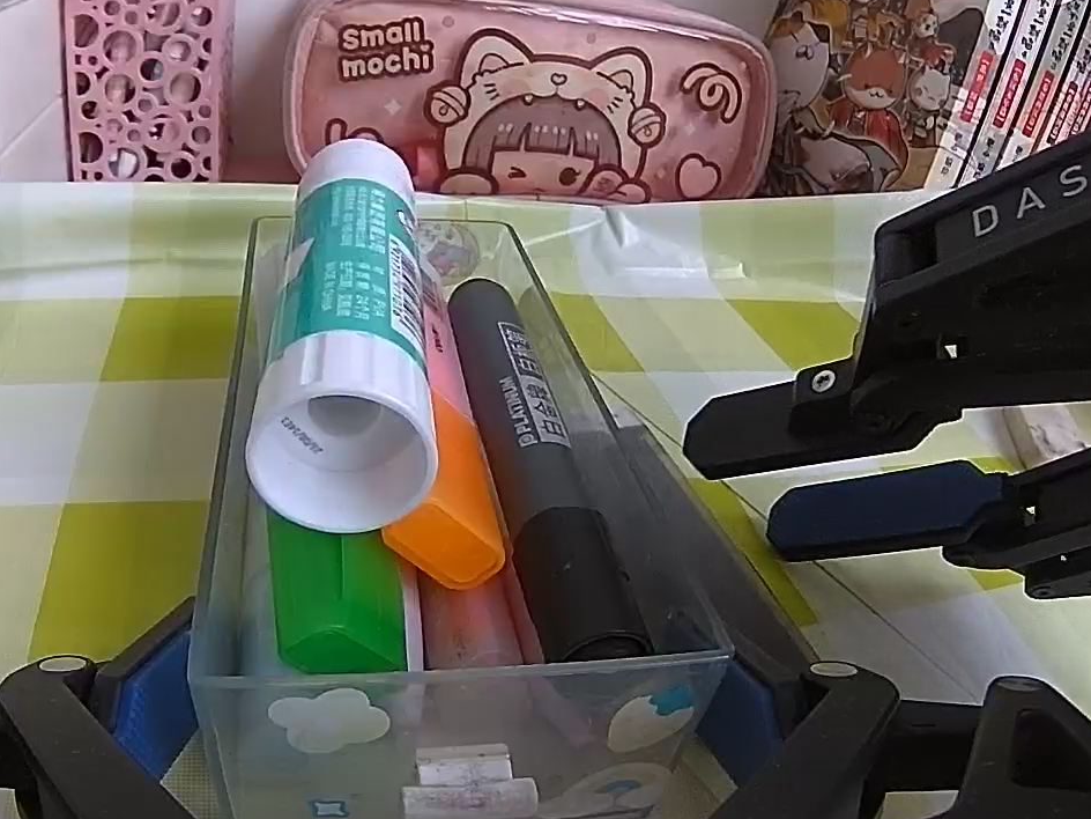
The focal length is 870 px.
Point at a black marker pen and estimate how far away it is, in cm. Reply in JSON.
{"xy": [577, 592], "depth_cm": 13.0}
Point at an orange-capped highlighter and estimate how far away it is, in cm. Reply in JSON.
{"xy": [448, 535], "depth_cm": 14.2}
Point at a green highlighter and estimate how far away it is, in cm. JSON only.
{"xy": [340, 613], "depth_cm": 11.7}
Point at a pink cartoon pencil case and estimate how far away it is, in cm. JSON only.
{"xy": [532, 80], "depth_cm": 34.0}
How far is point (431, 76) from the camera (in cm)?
33.3
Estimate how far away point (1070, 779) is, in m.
0.07
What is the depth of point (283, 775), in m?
0.10
